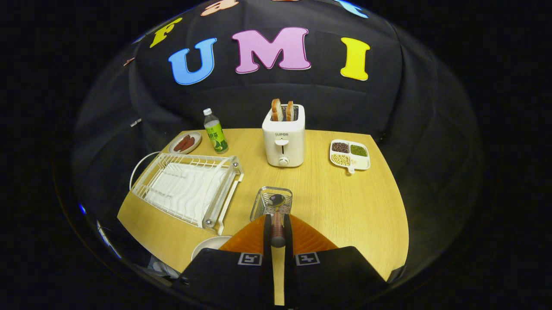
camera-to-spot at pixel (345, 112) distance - 64 cm
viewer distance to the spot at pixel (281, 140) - 37 cm
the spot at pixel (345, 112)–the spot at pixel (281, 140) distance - 49 cm
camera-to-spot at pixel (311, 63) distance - 47 cm
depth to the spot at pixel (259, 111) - 67 cm
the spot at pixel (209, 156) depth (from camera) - 41 cm
